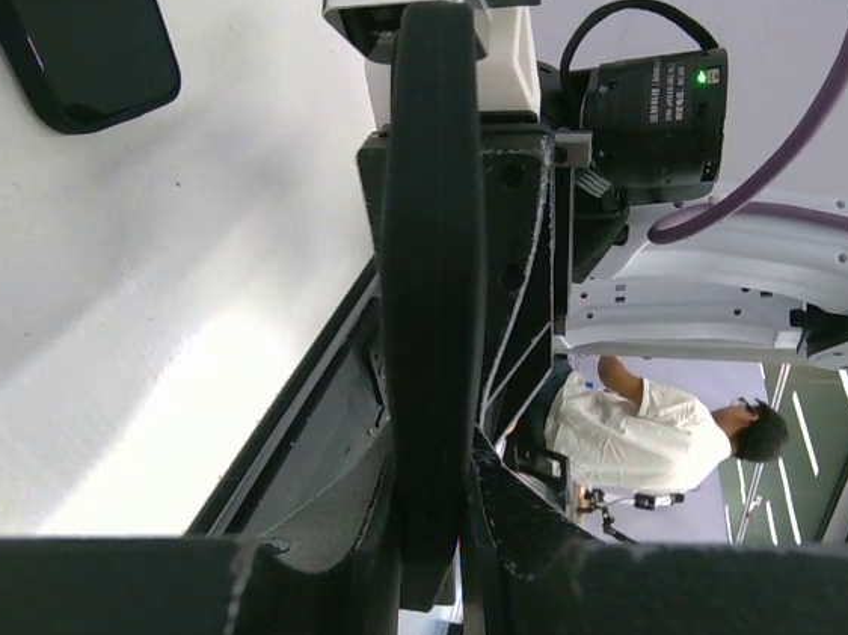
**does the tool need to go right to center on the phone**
No

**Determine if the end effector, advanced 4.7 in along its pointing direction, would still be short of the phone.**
Yes

